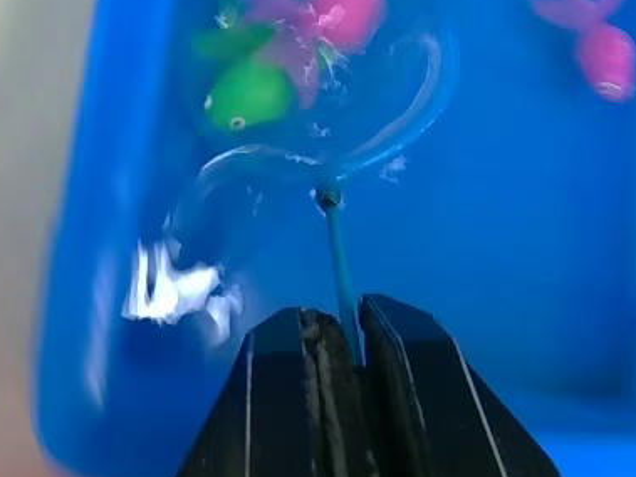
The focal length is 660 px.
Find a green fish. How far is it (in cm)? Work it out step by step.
Position in the image: (254, 91)
Endpoints: (209, 115), (285, 77)
Apparent size = √((285 − 209)² + (115 − 77)²) = 85 px
Real size ≈ 2.0 cm
Distance = focal length × real size / apparent size = 660 × 2.0 / 85 = 15.5 cm
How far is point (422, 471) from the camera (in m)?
0.060
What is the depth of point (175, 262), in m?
0.151
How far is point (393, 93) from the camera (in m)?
0.165
